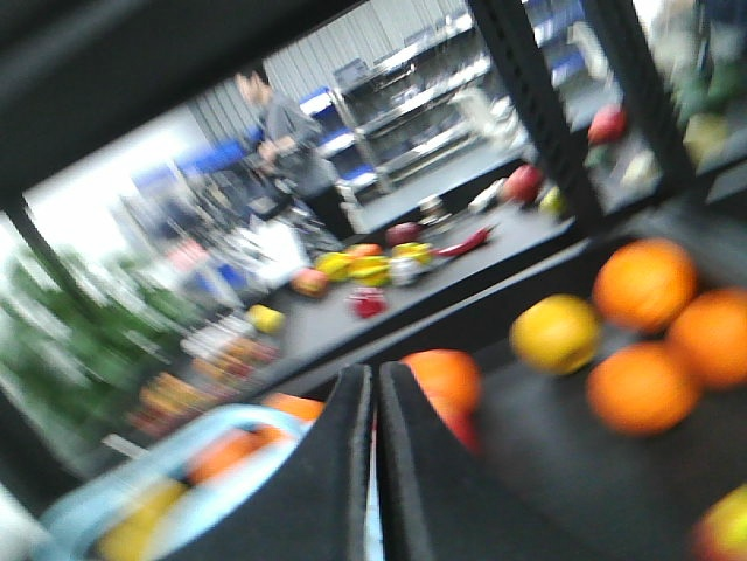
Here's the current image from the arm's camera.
(1) distance left right from fingers to the dark divider at 307,514? Reply in plain English.
Solution: 0.8 cm to the left.
